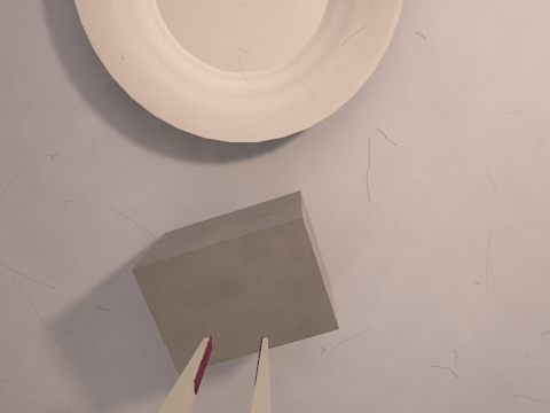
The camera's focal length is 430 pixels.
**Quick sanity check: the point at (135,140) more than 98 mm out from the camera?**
Yes.

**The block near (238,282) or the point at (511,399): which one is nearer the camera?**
block near (238,282)

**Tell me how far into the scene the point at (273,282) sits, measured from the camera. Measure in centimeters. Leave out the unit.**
19.8

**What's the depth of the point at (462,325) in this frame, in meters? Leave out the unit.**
0.258

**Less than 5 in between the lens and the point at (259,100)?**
No.

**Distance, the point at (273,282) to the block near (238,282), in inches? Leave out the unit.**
0.6

